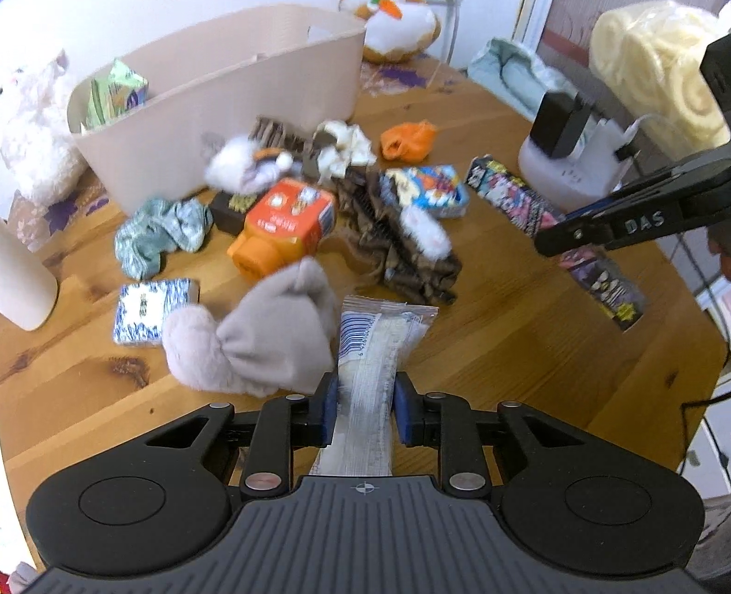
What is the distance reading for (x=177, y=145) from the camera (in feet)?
0.765

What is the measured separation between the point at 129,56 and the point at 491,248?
1.415ft

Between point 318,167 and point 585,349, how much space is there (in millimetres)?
250

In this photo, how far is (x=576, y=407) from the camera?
20.2 centimetres

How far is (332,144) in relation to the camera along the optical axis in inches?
10.31

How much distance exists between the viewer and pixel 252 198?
0.243 metres

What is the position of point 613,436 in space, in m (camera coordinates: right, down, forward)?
(0.181, 0.101, 0.189)

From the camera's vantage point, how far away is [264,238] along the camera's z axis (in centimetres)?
22.1

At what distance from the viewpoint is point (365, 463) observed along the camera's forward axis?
0.116m

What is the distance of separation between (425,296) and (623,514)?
197 millimetres

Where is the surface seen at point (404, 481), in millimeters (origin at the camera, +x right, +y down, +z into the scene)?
(8, 37, 61)

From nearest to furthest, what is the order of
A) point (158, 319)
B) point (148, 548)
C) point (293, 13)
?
point (148, 548), point (158, 319), point (293, 13)

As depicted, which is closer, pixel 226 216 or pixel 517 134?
pixel 226 216

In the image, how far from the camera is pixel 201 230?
250 mm

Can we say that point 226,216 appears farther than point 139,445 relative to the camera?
Yes

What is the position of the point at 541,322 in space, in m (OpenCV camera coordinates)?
(0.131, 0.019, 0.233)

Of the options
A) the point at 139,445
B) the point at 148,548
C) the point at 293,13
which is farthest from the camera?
the point at 293,13

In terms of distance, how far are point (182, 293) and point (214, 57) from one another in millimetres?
306

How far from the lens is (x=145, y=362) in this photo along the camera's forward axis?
0.669 feet

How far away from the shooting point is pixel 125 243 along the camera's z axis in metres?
0.234

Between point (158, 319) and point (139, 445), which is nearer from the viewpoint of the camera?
point (139, 445)

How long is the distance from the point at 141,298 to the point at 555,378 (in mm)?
303

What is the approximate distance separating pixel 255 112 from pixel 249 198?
0.078m
